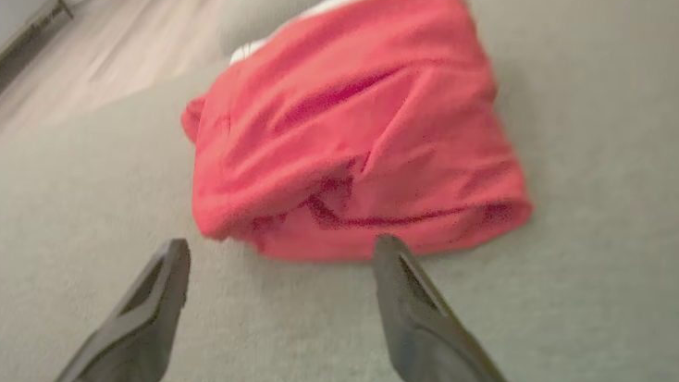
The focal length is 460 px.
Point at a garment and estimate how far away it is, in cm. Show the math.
Pixel: (342, 126)
Edge pixels: (193, 181), (496, 92)
Span in the image = √((496 − 193)² + (181 − 92)²) = 316 px
True span ≈ 14.4 cm
Distance from the camera = focal length × true span ÷ span in the image = 460 × 14.4 ÷ 316 = 21.0 cm
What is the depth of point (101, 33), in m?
2.367
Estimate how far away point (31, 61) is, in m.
2.600
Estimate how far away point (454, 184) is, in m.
0.186
